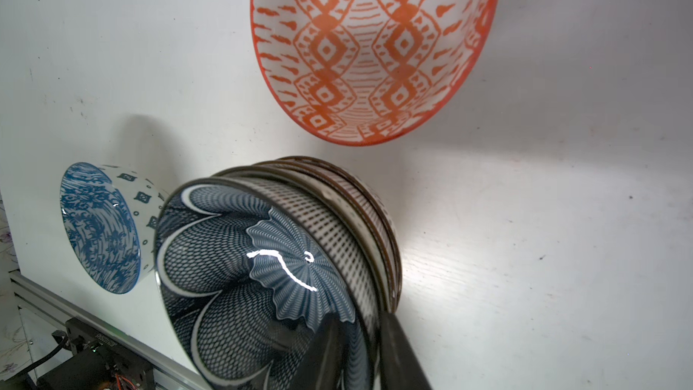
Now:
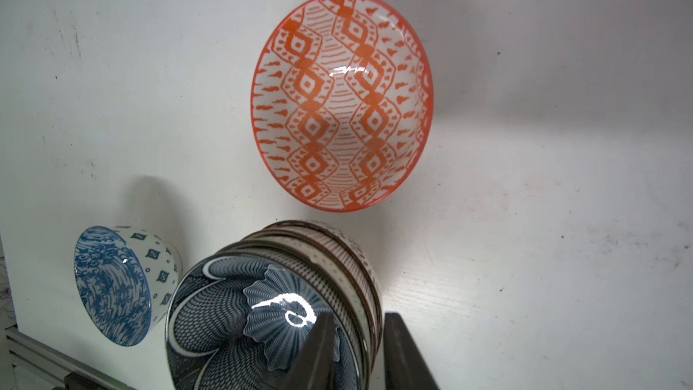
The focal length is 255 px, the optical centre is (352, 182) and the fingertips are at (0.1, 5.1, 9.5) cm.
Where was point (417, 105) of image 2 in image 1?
[467, 8]
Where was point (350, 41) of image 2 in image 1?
out of view
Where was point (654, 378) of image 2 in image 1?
out of view
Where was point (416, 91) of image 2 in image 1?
out of view
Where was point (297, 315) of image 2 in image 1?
[309, 263]
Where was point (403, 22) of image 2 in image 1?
out of view
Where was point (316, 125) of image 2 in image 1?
[330, 48]
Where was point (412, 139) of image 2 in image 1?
[460, 52]
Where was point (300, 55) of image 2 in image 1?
out of view
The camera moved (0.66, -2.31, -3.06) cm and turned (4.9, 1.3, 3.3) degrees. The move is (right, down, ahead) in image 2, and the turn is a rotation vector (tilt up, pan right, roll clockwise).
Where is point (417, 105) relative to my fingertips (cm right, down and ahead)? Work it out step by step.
Same point in image 1: (467, 8)
Lens distortion: small
Without the rotation = (467, 8) rotated by (-4.9, -1.3, -3.3) degrees = (445, 34)
Disparity in y = 34 − 105 = -71 px
Pixels from centre = 34 − 182 = -148 px
Depth = (focal length × move down − pixels from centre × move ahead) ÷ disparity = (255 × (-2.31) − (-148) × (-3.06)) ÷ (-71) = (-589.05 − 452.88) ÷ (-71) = -1041.93 ÷ (-71) = 14.7 cm
Right of the camera ≈ 3.7 cm
Down from the camera ≈ -4.1 cm
Offset = (right, down, depth) − fingertips = (3.7, -4.1, 14.7) − (0.1, 5.1, 9.5) = (3.6, -9.2, 5.2) cm
If I closed now, would that point be between the fingertips? no
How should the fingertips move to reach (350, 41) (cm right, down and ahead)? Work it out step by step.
Same point in image 1: out of view, so can't triangulate
Depth ≈ 17.1 cm
Right of the camera ≈ -0.1 cm
Down from the camera ≈ -8.8 cm
Offset = (right, down, depth) − fingertips = (-0.1, -8.8, 17.1) − (0.1, 5.1, 9.5) = (-0.2, -13.9, 7.6) cm
If I closed now, would that point be between the fingertips? no
